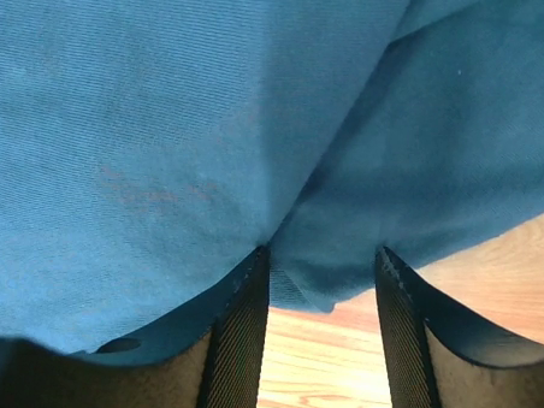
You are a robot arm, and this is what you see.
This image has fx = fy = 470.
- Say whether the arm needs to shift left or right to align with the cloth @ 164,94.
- left
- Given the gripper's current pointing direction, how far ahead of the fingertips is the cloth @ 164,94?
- about 1.1 cm
